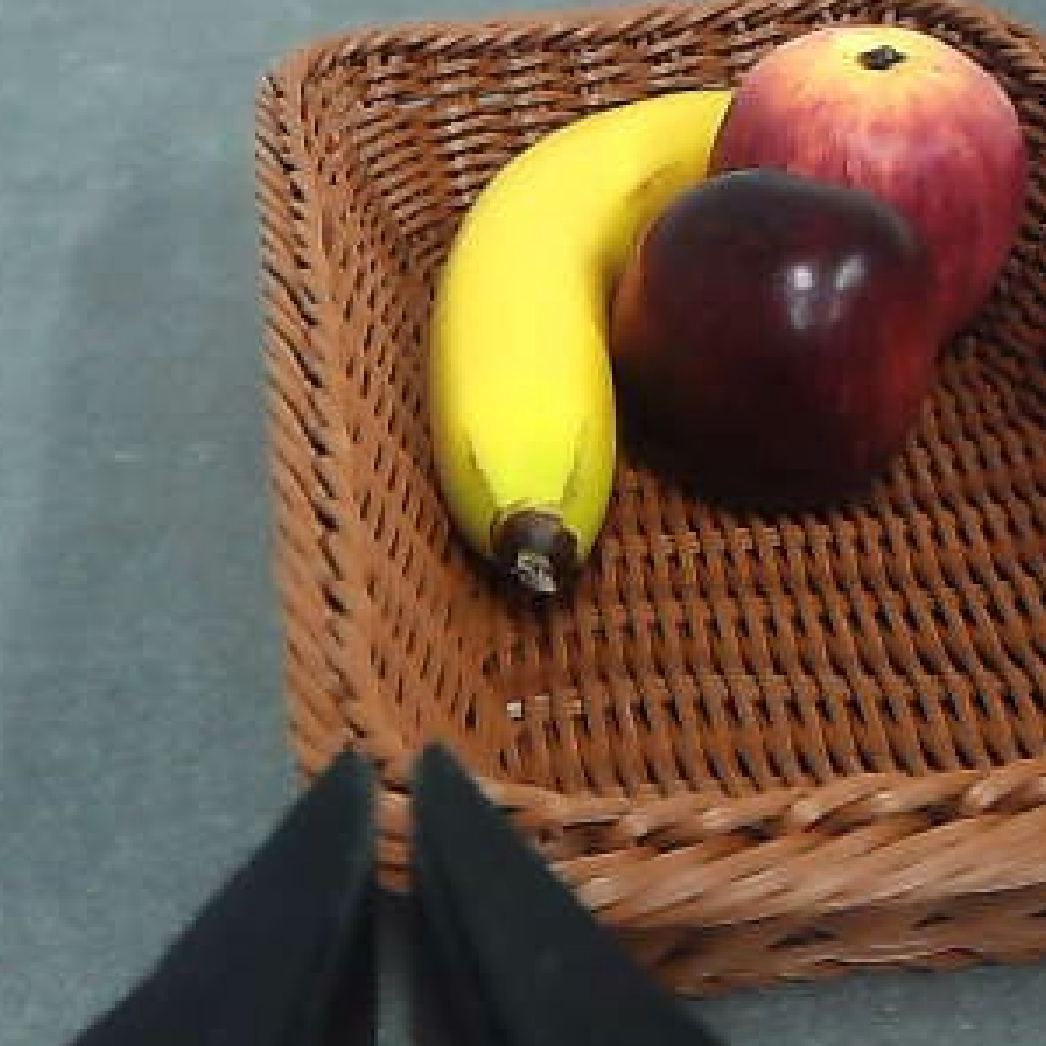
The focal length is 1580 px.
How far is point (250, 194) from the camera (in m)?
0.493
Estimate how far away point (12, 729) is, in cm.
29.7
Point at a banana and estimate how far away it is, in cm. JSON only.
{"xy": [519, 323], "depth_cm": 31.3}
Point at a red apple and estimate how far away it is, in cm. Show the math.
Location: (883, 113)
Edges: (764, 59), (1012, 236)
Apparent span = √((1012 − 764)² + (236 − 59)²) = 305 px
Real span ≈ 6.7 cm
Distance from the camera = focal length × real span ÷ apparent span = 1580 × 6.7 ÷ 305 = 34.7 cm
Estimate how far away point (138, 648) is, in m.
0.315
